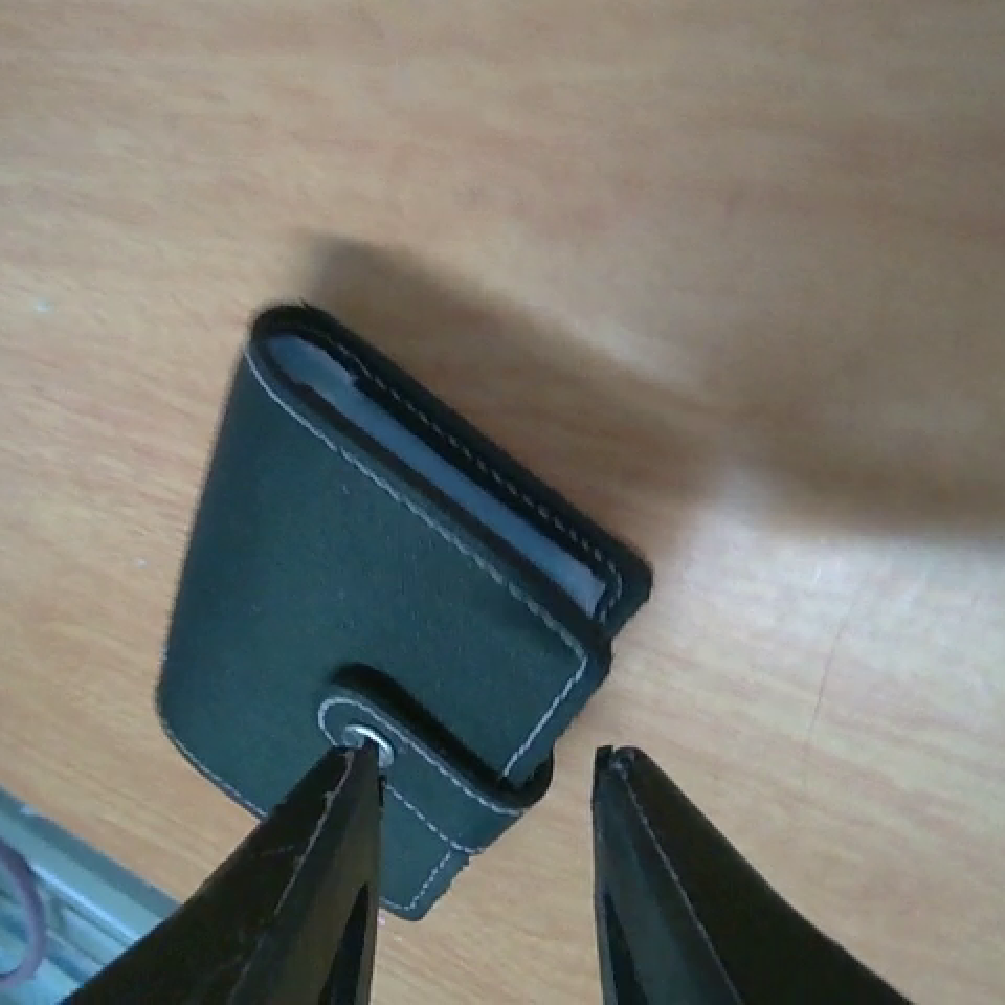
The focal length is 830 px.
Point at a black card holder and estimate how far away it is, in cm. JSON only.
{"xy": [390, 587], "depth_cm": 12.1}
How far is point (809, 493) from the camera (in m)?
0.11
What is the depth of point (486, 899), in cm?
18.6
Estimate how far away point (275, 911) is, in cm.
6.1
